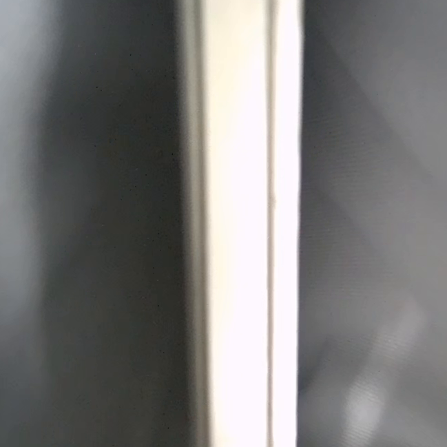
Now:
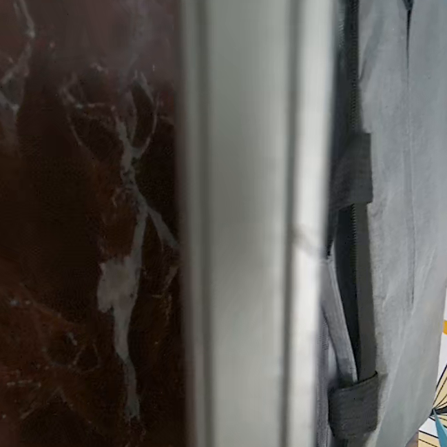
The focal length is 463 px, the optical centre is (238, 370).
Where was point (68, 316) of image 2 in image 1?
out of view
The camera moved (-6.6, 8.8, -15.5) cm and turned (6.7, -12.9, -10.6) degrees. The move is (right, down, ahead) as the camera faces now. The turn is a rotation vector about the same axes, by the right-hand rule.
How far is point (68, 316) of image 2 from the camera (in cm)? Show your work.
Match in image 1: out of view, so can't triangulate
Depth by eye ≈ 17.0 cm
